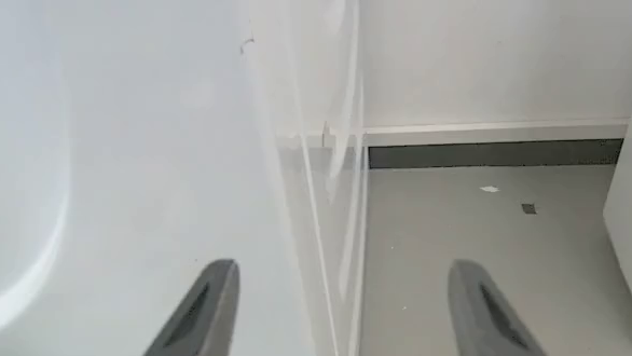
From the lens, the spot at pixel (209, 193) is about 8.5in away.
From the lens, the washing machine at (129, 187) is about 8.6in away.
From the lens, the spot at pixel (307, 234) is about 10.1in away.
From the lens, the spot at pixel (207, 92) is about 7.4in away.
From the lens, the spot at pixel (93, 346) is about 11.5in away.
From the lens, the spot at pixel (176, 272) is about 9.7in away.
